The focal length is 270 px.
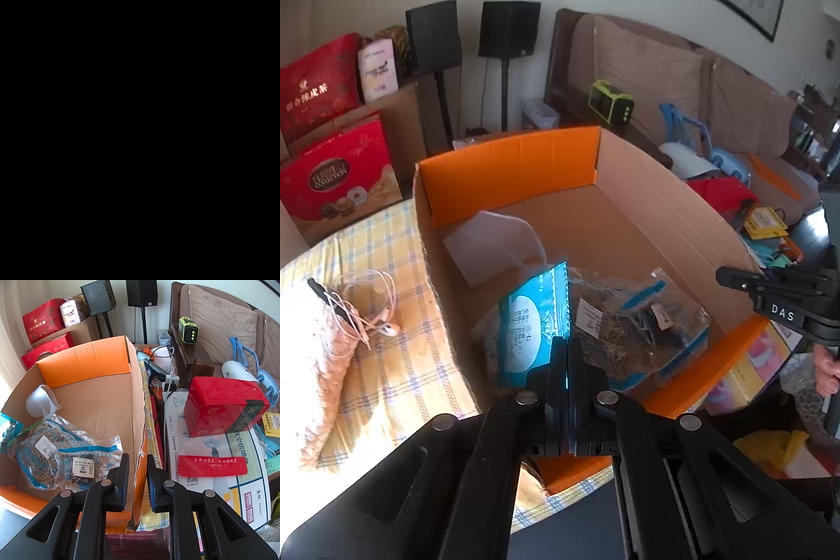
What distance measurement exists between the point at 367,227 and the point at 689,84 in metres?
1.19

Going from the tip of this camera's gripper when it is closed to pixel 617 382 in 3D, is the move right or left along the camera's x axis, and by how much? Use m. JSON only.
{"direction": "right", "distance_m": 0.044}

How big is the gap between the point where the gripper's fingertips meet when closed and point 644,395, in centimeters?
12.3

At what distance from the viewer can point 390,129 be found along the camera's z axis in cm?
49.0

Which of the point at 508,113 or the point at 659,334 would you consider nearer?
the point at 659,334

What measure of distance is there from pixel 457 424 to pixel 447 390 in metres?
0.16

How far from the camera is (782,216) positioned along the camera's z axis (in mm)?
579

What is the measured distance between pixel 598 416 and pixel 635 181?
0.30 m

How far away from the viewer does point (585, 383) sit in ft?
0.29

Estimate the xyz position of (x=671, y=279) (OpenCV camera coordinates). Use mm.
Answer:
(127, -1, 286)

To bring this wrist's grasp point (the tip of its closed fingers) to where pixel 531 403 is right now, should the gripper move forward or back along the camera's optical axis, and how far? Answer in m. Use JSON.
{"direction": "back", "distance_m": 0.055}

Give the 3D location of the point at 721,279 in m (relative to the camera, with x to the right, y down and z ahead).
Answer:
(0.157, 0.000, 0.226)

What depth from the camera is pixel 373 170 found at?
478 millimetres

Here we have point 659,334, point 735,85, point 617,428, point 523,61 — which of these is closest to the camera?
point 617,428

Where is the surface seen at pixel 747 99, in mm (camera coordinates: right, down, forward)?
(1028, -994, 934)

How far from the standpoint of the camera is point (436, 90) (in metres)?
0.66

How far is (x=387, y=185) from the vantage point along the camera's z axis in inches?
21.01

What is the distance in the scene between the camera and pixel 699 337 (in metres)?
0.24

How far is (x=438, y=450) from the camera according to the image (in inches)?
2.16

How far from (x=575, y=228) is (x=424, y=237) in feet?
0.61

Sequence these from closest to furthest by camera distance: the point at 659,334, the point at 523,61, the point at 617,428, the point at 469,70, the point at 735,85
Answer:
the point at 617,428
the point at 659,334
the point at 469,70
the point at 523,61
the point at 735,85

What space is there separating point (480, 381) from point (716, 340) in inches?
9.38

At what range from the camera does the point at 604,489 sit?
168 millimetres

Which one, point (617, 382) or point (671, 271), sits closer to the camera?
point (617, 382)

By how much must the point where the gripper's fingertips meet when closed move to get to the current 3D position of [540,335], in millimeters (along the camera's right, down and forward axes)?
(-14, -2, 22)

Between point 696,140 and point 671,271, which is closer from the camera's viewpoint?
point 671,271

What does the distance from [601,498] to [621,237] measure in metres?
0.28
